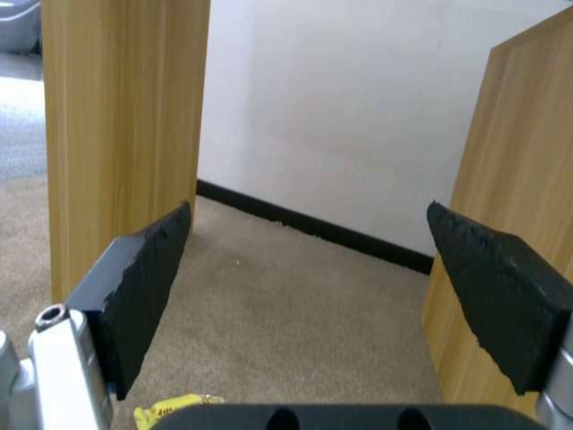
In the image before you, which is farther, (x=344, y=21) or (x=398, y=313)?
(x=344, y=21)

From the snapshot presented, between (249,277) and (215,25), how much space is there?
0.724m

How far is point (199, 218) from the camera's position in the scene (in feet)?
3.280

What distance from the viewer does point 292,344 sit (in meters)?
0.605

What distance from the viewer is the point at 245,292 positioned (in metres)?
0.714

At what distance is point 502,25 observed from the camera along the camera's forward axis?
2.804ft

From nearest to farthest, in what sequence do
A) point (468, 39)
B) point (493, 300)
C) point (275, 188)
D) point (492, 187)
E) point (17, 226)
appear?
1. point (493, 300)
2. point (492, 187)
3. point (17, 226)
4. point (468, 39)
5. point (275, 188)

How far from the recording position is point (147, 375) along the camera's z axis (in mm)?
479

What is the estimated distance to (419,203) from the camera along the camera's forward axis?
3.284 ft

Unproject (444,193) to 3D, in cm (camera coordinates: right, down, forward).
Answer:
(53.0, -5.1, 97.4)

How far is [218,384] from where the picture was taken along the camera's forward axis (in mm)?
494

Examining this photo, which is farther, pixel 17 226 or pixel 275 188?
pixel 275 188

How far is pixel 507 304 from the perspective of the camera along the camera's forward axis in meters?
0.085

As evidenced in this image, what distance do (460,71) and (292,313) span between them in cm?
76.2

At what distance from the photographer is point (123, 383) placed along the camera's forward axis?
0.259ft

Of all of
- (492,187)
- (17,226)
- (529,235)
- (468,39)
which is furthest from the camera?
(468,39)

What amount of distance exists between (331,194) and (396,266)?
0.981 feet

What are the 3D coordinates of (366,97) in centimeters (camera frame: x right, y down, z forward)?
(27.1, -29.5, 98.7)

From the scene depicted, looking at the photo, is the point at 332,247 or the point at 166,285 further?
the point at 332,247

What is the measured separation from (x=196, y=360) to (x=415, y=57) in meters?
0.905

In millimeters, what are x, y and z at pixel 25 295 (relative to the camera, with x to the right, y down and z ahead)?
(-500, 118, 560)

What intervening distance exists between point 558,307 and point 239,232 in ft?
3.067

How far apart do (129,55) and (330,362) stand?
0.589m
